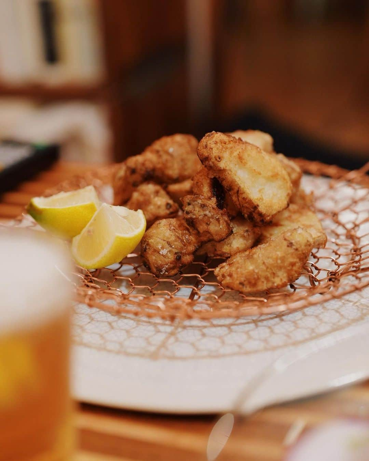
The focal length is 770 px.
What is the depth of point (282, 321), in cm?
41.7
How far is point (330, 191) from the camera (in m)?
0.583
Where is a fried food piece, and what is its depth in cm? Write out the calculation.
Pixel: (267, 263)
Opposite edges: (221, 283), (312, 243)
Span in the image = √((312 - 221)² + (283 - 243)²) = 99 px
True span ≈ 5.6 cm
Depth = focal length · true span / span in the image = 770 · 5.6 / 99 = 43.6 cm
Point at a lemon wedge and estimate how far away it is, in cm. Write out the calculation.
Pixel: (108, 236)
Opposite edges: (76, 260), (142, 212)
Span in the image = √((142 - 76)² + (260 - 212)²) = 82 px
True span ≈ 4.9 cm
Depth = focal length · true span / span in the image = 770 · 4.9 / 82 = 46.0 cm
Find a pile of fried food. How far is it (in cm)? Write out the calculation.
Pixel: (222, 207)
Opposite edges: (117, 170), (324, 246)
Span in the image = √((324 - 117)² + (246 - 170)²) = 221 px
True span ≈ 13.2 cm
Depth = focal length · true span / span in the image = 770 · 13.2 / 221 = 46.0 cm
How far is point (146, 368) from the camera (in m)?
0.383
